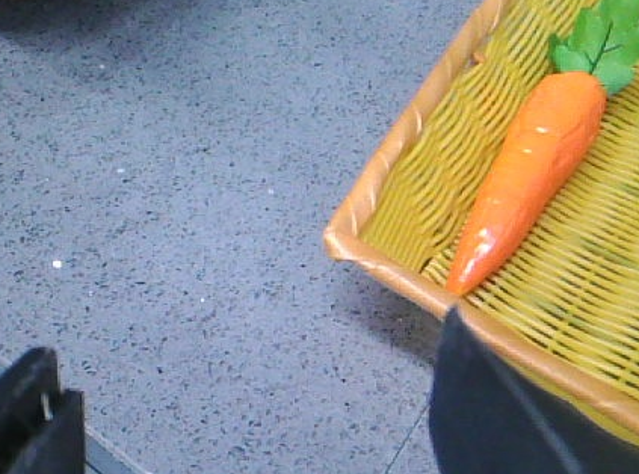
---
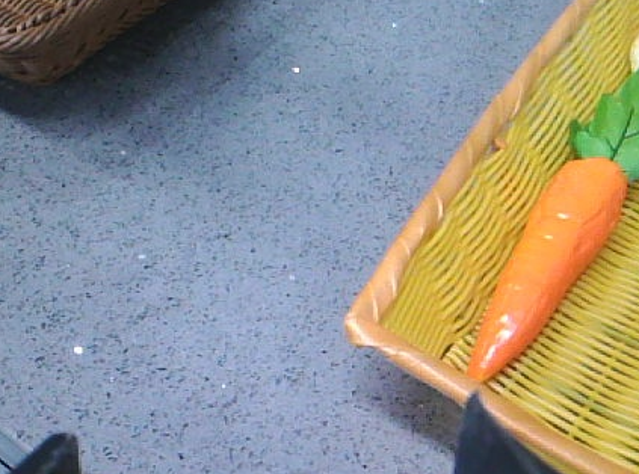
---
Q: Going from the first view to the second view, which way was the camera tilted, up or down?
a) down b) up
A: b) up
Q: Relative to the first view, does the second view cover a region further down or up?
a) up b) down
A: a) up
